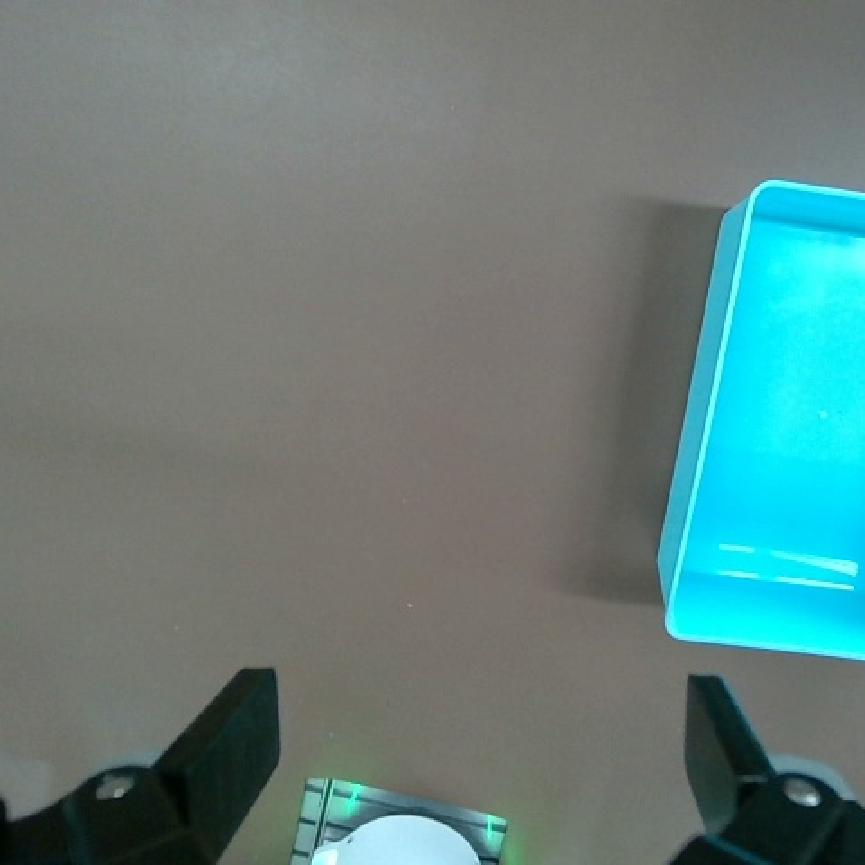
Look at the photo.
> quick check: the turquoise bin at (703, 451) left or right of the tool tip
The answer is right.
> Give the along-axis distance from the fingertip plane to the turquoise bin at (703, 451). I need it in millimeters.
296 mm from the fingertips.
